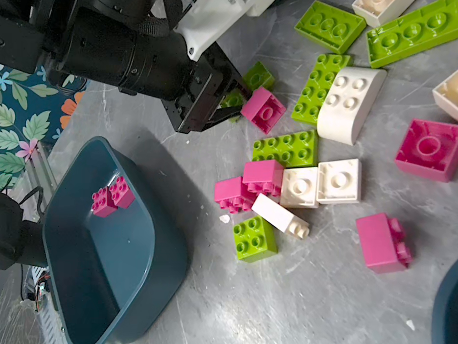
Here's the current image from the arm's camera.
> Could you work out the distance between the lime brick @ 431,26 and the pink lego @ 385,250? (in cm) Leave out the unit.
17.3
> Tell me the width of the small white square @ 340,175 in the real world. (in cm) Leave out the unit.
3.2
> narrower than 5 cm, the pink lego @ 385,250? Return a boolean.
True
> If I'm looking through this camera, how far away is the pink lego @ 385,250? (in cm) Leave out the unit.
21.2
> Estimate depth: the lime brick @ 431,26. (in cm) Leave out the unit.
25.6
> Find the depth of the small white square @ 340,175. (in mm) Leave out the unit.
268
